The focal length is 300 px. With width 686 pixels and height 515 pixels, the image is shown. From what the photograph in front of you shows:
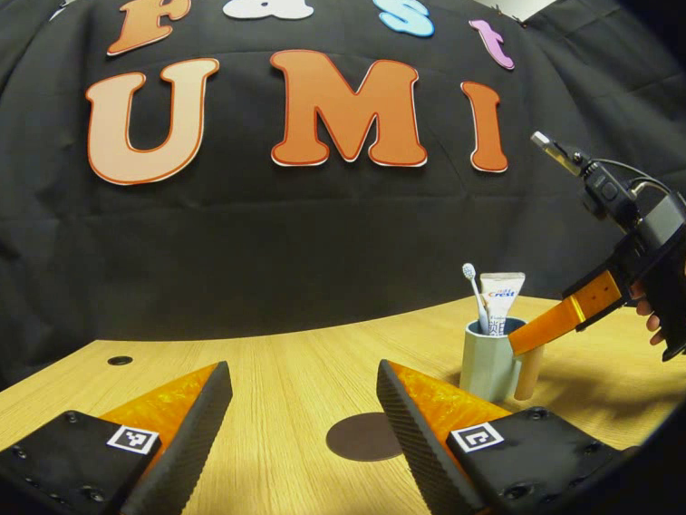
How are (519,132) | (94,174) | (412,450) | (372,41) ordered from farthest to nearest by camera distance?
(519,132)
(372,41)
(94,174)
(412,450)

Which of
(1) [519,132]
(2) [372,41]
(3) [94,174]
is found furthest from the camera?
(1) [519,132]

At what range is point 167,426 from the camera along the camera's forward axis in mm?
71

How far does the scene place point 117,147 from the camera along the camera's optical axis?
0.45m

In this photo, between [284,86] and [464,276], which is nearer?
[284,86]

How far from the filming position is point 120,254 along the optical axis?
0.50m

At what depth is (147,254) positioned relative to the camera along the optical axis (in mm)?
521

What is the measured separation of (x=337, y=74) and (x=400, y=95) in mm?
174

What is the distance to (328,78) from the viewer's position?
56.2cm

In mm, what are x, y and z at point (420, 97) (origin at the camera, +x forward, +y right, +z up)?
(645, 225, 473)

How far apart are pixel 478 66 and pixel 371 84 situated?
0.47m

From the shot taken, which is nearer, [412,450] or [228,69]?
[412,450]

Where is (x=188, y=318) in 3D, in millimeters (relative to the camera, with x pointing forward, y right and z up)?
(581, -348, -166)

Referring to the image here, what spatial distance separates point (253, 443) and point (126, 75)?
0.86 meters

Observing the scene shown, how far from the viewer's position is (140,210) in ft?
1.63

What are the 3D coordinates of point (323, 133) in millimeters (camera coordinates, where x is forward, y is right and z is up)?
(590, -35, 311)

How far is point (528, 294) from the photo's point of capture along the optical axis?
0.93m

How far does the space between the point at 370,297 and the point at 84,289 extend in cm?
70.9

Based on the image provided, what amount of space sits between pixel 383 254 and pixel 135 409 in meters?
0.65

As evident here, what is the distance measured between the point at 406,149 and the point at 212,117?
46.1 cm

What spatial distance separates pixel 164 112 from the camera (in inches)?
18.34

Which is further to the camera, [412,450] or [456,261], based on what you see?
[456,261]

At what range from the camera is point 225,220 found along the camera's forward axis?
22.16 inches
